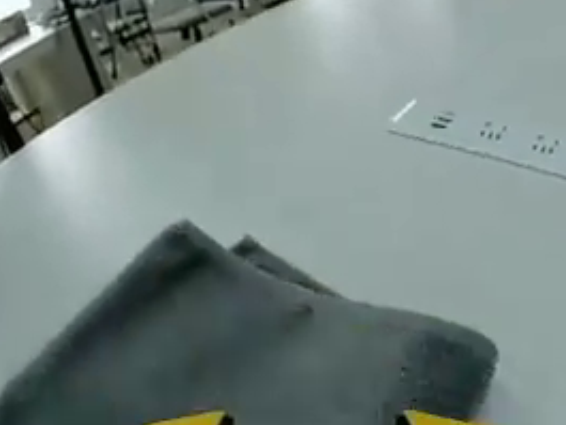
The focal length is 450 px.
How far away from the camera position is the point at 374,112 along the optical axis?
373 millimetres

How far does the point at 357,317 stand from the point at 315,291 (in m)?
0.043

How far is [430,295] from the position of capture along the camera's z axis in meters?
0.213

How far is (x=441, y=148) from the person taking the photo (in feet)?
1.014

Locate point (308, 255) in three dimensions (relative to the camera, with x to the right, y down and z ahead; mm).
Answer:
(15, 24, 258)

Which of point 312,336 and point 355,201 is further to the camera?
point 355,201

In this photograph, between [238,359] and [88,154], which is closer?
[238,359]

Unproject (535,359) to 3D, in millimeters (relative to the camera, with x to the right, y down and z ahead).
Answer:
(111, 65, 169)

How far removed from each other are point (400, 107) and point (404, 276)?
192 mm

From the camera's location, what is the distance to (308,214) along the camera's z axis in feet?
0.940

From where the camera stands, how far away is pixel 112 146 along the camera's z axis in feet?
1.494

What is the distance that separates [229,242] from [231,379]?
11.1 centimetres

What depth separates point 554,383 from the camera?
0.157 metres

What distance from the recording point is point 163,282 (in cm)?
23.5

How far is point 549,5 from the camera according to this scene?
52.8 centimetres

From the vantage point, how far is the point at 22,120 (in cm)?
300.6

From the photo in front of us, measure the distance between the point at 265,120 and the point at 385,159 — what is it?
0.450ft

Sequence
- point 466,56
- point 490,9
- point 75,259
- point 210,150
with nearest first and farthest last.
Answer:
point 75,259 → point 210,150 → point 466,56 → point 490,9

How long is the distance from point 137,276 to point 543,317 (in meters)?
0.213

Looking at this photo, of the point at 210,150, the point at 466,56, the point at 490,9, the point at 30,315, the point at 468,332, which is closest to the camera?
the point at 468,332

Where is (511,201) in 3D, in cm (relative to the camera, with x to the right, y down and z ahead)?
(13.8, -0.7, 24.8)

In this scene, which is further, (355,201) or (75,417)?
(355,201)

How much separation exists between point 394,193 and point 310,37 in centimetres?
38.0
